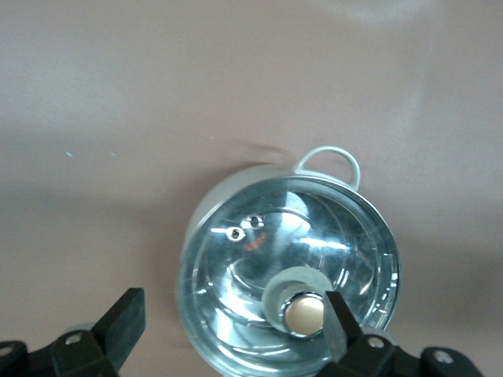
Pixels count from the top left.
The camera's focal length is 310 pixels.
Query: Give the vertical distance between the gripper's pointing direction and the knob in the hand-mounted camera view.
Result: down by 50mm
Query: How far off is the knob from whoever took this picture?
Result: about 258mm
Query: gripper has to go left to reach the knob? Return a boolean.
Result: false
